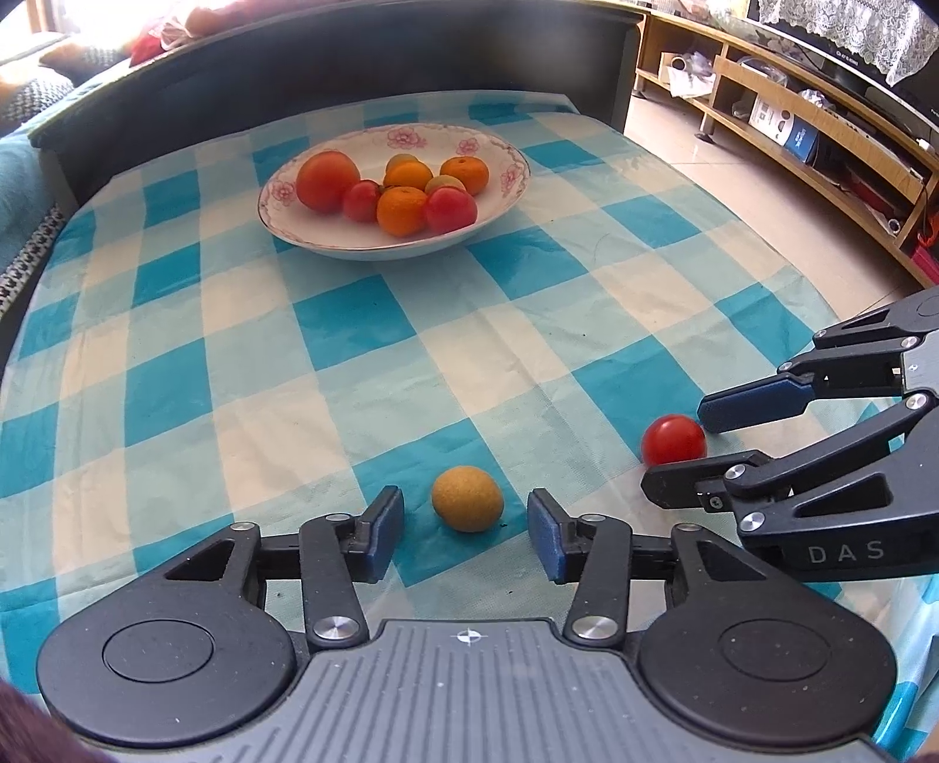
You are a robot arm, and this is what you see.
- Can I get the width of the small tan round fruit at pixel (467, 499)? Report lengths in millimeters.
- To grasp the small tan round fruit at pixel (467, 499), the gripper must open about 24 millimeters.
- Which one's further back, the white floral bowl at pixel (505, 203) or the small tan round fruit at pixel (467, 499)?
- Depth comparison of the white floral bowl at pixel (505, 203) and the small tan round fruit at pixel (467, 499): the farther is the white floral bowl.
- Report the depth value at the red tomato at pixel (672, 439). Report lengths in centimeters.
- The range from the camera to the red tomato at pixel (672, 439) is 16.4 centimeters.
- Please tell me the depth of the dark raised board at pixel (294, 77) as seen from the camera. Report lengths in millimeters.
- The distance from the camera to the dark raised board at pixel (294, 77) is 291 millimeters.
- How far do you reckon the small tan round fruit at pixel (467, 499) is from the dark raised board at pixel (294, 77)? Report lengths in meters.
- In the real scene, the small tan round fruit at pixel (467, 499) and the dark raised board at pixel (294, 77) are separated by 0.384 meters, point to point.
